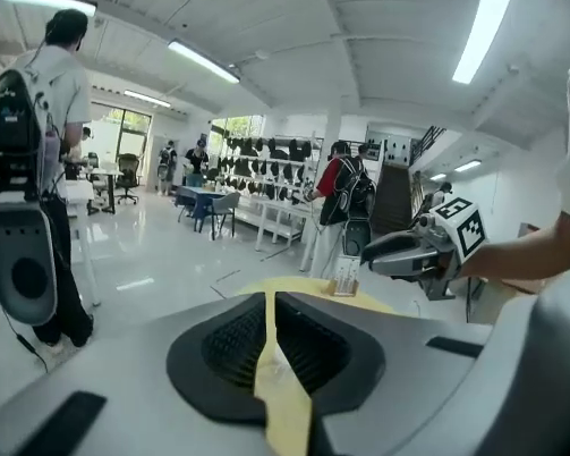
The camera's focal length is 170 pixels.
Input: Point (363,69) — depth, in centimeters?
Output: 173.2
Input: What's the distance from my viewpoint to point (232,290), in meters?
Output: 1.565
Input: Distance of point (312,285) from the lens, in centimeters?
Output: 62.1
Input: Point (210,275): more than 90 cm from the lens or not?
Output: Yep.
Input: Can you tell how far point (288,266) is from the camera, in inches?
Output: 90.4
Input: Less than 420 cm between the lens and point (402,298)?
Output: Yep.
